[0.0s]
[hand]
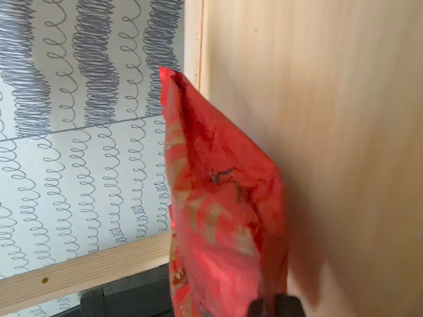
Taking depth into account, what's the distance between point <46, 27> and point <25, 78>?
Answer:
2.0 inches
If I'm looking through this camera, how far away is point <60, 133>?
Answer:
15.5 inches
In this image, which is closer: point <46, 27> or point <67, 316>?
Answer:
point <46, 27>
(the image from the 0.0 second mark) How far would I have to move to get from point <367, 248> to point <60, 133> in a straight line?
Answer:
13.9 inches
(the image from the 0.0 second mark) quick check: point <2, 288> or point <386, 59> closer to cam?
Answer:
point <386, 59>
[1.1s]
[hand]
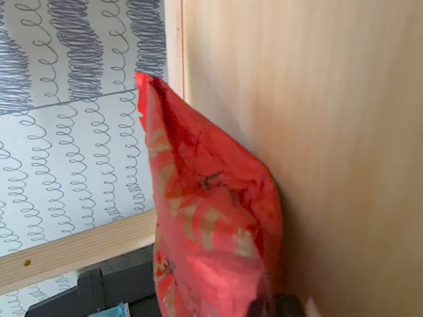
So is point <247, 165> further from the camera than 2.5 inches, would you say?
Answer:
yep
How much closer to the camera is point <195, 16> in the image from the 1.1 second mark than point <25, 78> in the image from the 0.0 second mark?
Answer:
7.4 inches
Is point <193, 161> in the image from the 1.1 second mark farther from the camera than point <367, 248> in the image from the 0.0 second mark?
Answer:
yep
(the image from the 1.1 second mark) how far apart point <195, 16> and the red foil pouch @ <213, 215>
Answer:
3.2 inches
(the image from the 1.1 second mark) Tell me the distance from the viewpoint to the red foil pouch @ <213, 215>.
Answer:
4.0 inches
